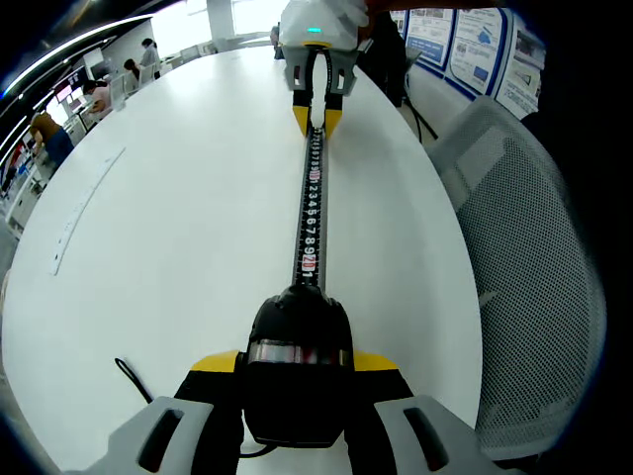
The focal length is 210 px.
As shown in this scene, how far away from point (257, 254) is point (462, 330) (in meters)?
0.206

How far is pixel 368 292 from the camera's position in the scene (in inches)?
6.50

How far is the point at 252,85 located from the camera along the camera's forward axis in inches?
15.74

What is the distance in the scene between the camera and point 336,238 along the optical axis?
0.188 metres

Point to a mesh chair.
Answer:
[524, 257]

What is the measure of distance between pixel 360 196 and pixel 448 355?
183 millimetres

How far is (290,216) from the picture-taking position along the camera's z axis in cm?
19.8

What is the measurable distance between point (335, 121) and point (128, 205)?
0.985 ft

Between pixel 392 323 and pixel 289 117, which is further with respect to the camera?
pixel 289 117

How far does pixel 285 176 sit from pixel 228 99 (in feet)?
1.049

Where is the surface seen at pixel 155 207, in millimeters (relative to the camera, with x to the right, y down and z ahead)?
(-180, -53, 205)

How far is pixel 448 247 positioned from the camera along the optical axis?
0.188 metres

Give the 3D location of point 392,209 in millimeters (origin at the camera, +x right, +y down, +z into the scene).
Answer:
(94, -45, 207)

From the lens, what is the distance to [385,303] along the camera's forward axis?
0.161 meters

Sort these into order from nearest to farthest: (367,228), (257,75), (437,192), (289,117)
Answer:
1. (367,228)
2. (437,192)
3. (289,117)
4. (257,75)

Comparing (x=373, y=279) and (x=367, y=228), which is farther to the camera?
(x=367, y=228)

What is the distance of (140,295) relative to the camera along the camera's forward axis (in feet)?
0.508

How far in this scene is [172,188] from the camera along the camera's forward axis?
219 mm
